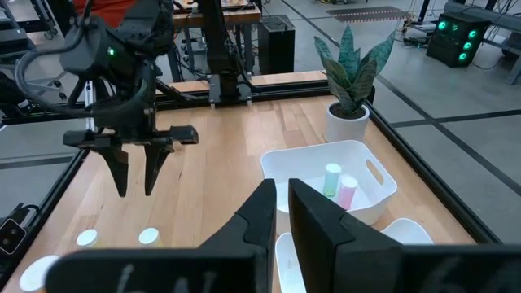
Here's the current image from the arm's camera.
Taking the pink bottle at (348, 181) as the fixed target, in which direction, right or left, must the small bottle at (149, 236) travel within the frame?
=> right
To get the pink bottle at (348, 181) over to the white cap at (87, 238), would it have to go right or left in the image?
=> left
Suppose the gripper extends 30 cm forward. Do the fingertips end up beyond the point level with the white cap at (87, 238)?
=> yep
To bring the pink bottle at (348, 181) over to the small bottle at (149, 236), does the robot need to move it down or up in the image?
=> down
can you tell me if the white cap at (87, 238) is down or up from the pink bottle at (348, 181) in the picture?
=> down
